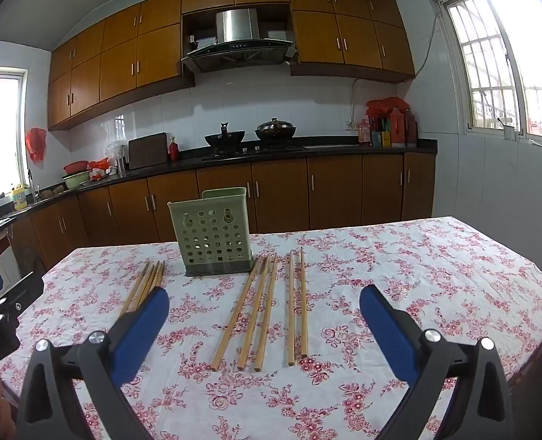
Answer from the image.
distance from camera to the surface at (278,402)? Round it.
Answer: Roughly 6 in.
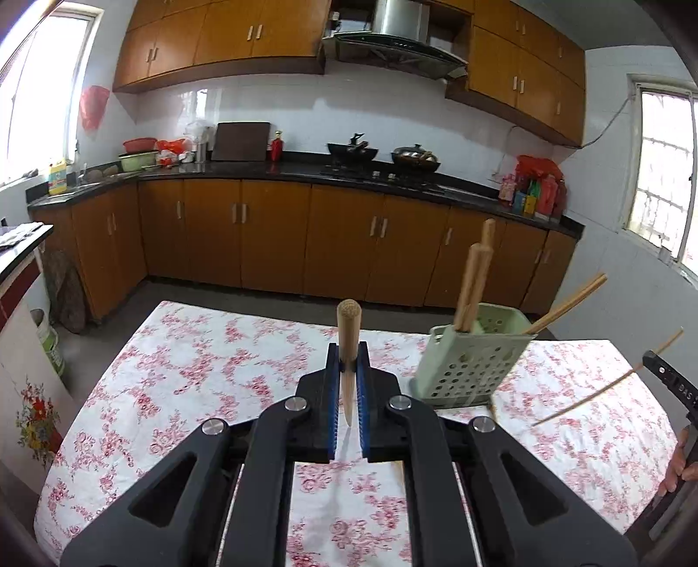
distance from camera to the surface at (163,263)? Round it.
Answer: Roughly 56 in.
